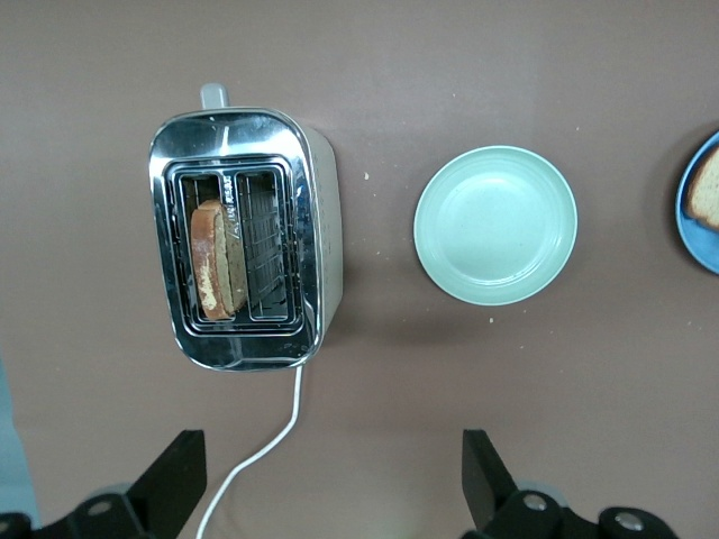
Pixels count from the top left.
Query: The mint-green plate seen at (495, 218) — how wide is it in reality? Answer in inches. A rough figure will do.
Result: About 8 in, judging by the image.
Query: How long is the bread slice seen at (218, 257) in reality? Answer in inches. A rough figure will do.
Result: I'd put the bread slice seen at (218, 257) at 4 in.
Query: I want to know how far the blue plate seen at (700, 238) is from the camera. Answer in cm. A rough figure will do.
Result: 54 cm, roughly.
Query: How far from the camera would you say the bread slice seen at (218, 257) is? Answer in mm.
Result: The camera is 370 mm from the bread slice seen at (218, 257).
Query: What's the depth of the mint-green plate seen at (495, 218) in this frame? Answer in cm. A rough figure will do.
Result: I'd say 55 cm.
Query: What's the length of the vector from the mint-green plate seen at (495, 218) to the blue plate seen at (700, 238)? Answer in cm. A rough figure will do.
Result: approx 25 cm
